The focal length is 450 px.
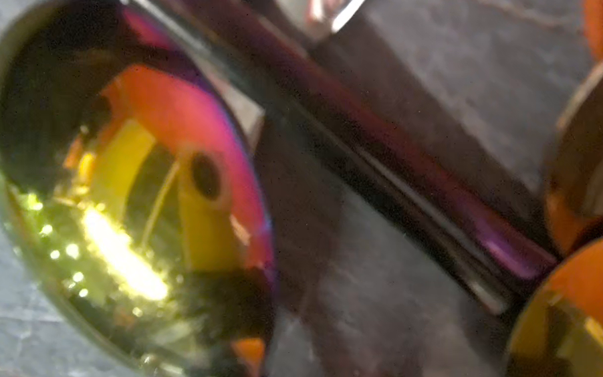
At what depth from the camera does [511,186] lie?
0.07 meters

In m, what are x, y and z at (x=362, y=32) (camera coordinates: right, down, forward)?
(0.009, -0.020, 0.063)

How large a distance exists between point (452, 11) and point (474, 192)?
0.03 meters

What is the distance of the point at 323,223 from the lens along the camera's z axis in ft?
0.24

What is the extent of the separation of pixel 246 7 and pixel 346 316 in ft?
0.17

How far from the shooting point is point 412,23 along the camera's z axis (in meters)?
0.06

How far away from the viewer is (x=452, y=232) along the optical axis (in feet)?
0.22

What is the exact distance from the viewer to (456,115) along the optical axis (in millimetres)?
67

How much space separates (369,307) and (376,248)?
0.45 inches

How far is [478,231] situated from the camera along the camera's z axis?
0.07 metres

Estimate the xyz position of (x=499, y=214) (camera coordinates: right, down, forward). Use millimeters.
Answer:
(31, 4, 69)

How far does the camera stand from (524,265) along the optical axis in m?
0.07

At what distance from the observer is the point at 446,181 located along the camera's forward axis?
0.219 ft

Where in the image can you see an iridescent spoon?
[128, 200]

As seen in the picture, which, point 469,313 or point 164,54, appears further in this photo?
point 469,313
